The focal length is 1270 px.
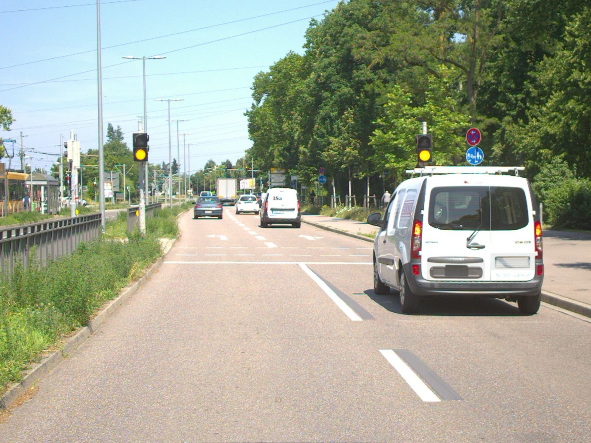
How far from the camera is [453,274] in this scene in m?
15.4

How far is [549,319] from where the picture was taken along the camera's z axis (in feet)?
51.6

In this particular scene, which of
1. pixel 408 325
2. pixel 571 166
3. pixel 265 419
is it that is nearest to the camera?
pixel 265 419

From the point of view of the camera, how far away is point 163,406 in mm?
9048

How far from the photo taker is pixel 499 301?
52.8ft

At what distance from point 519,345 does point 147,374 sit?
4206 mm

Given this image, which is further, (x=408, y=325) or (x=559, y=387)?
(x=408, y=325)

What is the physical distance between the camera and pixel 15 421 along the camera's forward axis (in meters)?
8.43

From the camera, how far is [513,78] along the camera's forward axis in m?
63.8

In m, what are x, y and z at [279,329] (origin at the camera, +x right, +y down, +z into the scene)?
(-0.17, 1.20, 14.19)

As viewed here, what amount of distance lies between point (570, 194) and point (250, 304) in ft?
94.4

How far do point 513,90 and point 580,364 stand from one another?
52681 mm

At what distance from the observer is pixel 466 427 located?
8.33 meters

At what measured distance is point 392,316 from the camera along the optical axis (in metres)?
15.8

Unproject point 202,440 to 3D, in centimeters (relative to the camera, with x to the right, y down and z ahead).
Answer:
(-58, 134, 783)

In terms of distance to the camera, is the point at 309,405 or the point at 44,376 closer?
the point at 309,405

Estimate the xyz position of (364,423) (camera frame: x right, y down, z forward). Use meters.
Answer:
(0.46, 1.34, 8.43)

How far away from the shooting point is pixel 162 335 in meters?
13.6

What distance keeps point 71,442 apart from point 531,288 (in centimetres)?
867

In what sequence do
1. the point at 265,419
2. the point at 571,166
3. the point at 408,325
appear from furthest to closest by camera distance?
the point at 571,166
the point at 408,325
the point at 265,419

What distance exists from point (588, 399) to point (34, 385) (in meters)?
4.15

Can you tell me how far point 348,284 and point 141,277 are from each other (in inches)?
140

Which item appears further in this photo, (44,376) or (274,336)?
(274,336)
